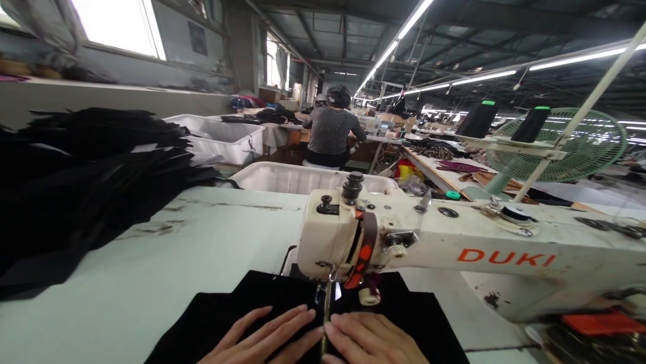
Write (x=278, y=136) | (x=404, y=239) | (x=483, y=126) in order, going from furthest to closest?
(x=278, y=136) > (x=483, y=126) > (x=404, y=239)

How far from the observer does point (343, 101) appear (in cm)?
138.3

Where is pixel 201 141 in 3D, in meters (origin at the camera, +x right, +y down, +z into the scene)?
(-0.840, -0.382, 1.453)

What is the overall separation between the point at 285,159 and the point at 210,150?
35.92 inches

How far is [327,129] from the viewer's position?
4.411 ft

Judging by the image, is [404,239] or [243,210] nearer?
[404,239]

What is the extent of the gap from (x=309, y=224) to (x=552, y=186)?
8.700 ft

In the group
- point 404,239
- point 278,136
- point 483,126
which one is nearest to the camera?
point 404,239

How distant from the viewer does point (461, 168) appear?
45.12 inches

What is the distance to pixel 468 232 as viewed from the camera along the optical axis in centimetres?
15.8

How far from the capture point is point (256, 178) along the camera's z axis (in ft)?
3.616

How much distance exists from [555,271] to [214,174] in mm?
743

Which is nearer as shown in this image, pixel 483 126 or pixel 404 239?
pixel 404 239

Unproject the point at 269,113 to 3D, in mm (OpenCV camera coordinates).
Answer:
(-493, -869, 1844)

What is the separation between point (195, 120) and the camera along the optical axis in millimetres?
1748

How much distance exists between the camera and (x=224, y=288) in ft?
0.974

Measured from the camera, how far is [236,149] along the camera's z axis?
1422mm

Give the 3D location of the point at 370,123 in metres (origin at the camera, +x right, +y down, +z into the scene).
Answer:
(0.473, -0.770, 1.755)

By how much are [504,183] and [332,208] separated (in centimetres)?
91.0

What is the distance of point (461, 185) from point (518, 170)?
283mm

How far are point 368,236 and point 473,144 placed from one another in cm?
49.2

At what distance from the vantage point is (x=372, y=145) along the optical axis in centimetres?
218.4
